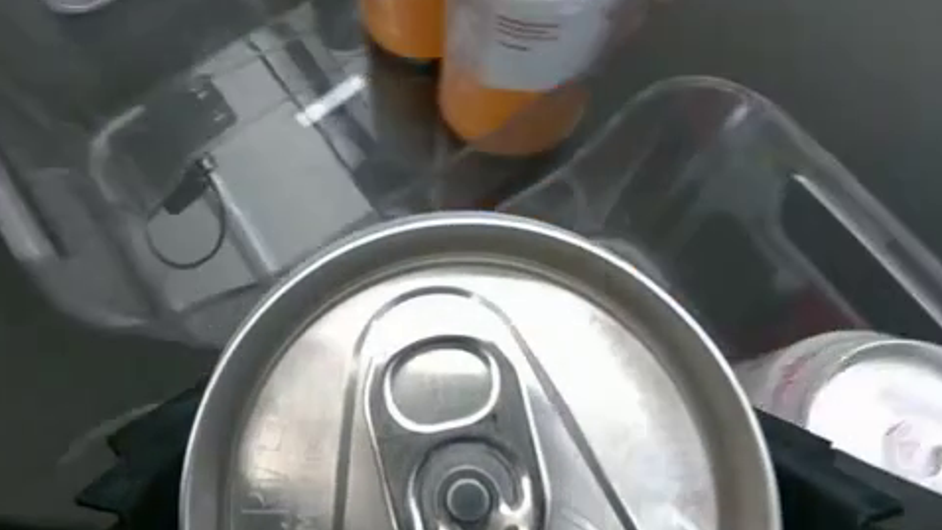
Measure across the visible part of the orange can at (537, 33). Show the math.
Real size ~ 5.8 cm
Endpoints: (451, 29), (608, 37)
Size in the image = sqrt((608 - 451)**2 + (37 - 29)**2) = 157 px
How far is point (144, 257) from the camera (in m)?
0.304
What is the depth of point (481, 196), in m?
0.304
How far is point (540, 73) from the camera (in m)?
0.240
